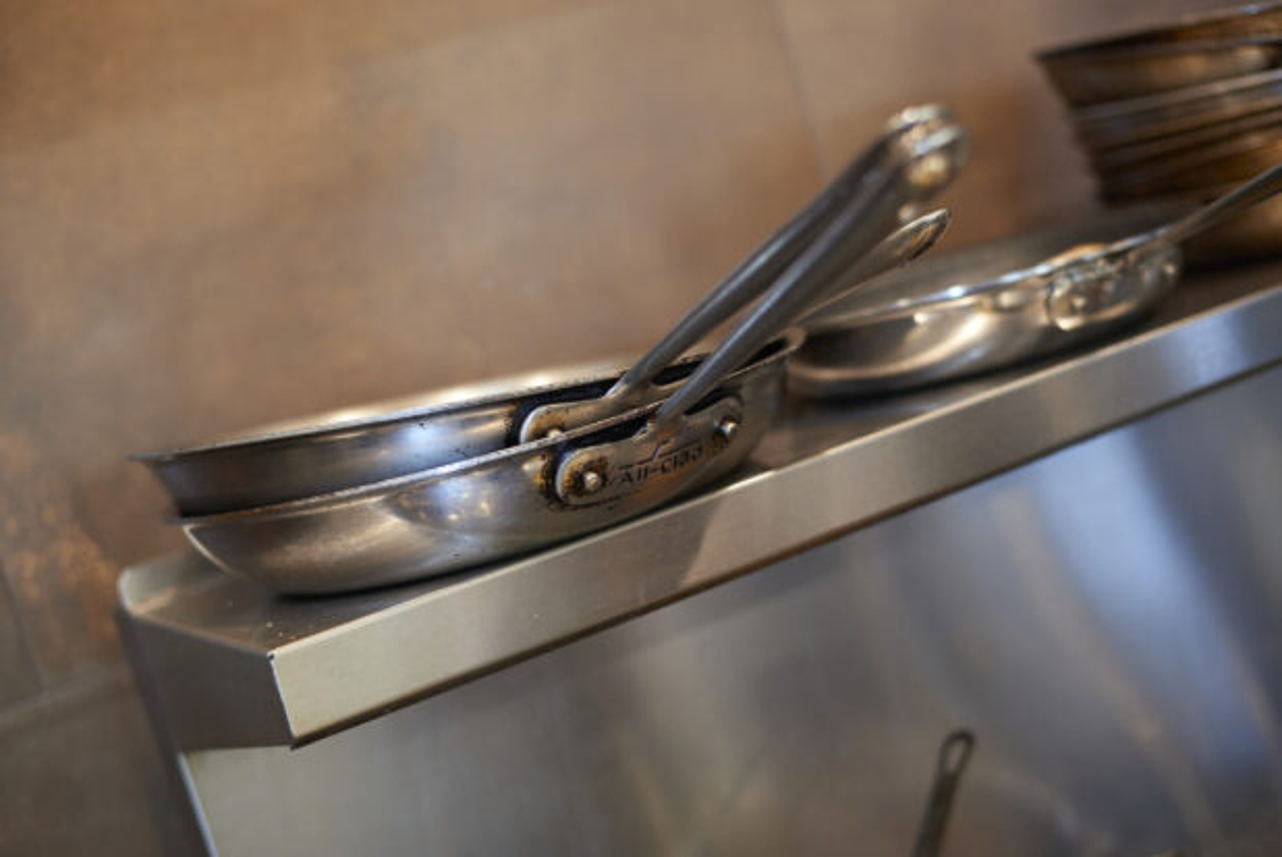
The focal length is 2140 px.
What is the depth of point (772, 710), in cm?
110.5
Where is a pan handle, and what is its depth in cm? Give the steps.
Position in the image: (741, 279)
Endpoints: (521, 440), (944, 108)
Apparent size = sqrt((944 - 521)^2 + (440 - 108)^2) = 538 px
True size: about 20.4 cm
Distance from the camera = focal length * true size / apparent size = 2140 * 20.4 / 538 = 81.1 cm
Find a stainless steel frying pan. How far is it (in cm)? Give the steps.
Position in the image: (509, 411)
Endpoints: (179, 511), (944, 156)
Apparent size = sqrt((944 - 179)^2 + (511 - 156)^2) = 843 px
True size: about 34.4 cm
Distance from the camera = focal length * true size / apparent size = 2140 * 34.4 / 843 = 87.3 cm
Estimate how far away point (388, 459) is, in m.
0.871
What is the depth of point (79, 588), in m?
1.146
